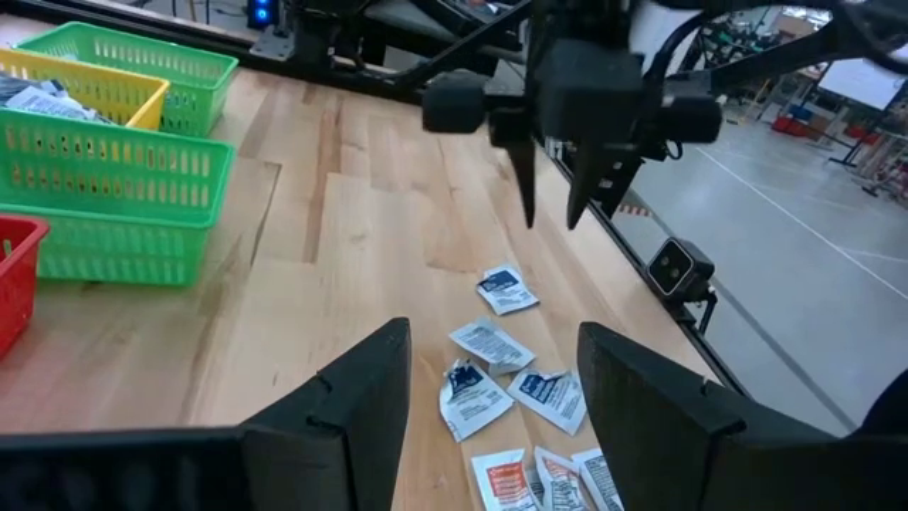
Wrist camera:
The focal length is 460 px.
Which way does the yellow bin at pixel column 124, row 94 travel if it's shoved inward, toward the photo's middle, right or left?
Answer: Right.
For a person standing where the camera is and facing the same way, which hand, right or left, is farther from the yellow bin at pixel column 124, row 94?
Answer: Right.
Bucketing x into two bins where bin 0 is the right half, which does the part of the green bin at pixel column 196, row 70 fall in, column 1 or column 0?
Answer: Column 1.
